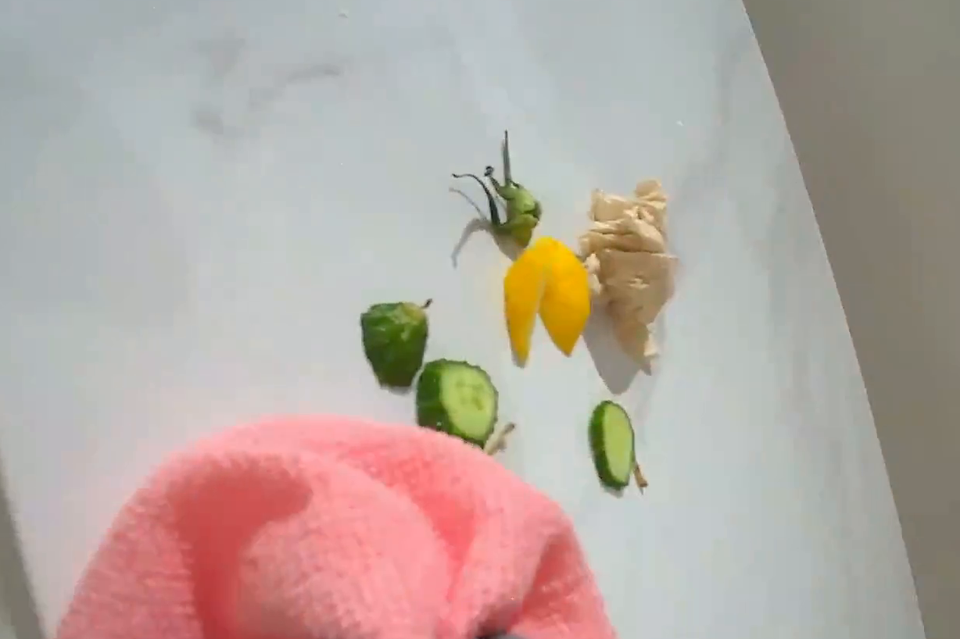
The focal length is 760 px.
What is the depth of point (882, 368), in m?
0.903
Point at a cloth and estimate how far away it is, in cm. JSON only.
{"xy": [325, 558], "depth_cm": 10.7}
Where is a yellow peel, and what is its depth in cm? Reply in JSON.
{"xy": [555, 302], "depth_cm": 25.5}
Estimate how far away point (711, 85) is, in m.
0.540
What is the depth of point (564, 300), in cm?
25.6
